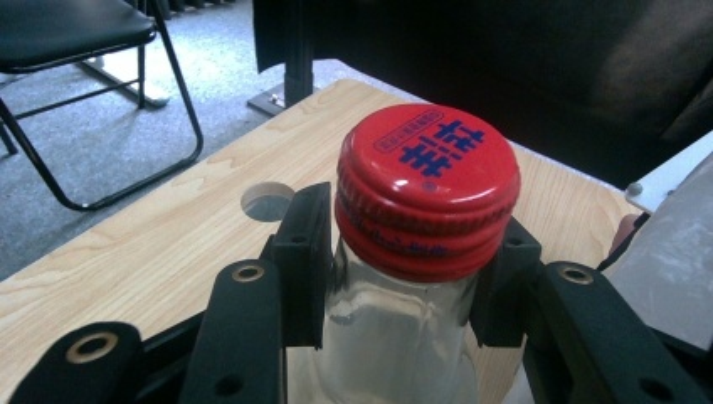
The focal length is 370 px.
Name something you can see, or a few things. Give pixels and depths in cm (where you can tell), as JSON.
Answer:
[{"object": "wooden table", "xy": [152, 244], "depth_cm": 27.9}, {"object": "red screw cap", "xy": [429, 180], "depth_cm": 6.7}, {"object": "clear glass bottle", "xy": [396, 345]}]

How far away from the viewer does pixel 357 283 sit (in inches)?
3.24

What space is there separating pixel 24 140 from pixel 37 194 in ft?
0.866

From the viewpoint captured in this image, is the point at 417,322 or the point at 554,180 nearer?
the point at 417,322

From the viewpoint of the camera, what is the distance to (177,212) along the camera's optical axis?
0.303m

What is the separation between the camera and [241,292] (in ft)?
0.222

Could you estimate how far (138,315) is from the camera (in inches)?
9.46

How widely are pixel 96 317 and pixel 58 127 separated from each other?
1366 mm

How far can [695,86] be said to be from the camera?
2.978 feet

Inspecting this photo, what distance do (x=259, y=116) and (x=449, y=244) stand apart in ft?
4.747

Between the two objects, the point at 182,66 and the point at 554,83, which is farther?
the point at 182,66

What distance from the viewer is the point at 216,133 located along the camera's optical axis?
4.321 feet

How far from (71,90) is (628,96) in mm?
1911

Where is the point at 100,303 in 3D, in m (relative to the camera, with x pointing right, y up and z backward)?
(-0.172, -0.068, -0.242)

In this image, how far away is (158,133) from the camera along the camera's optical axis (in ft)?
4.197

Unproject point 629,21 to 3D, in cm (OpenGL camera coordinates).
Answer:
(68.4, 45.4, -90.7)

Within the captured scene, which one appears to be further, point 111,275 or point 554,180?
point 554,180

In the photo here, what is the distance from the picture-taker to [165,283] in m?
0.258
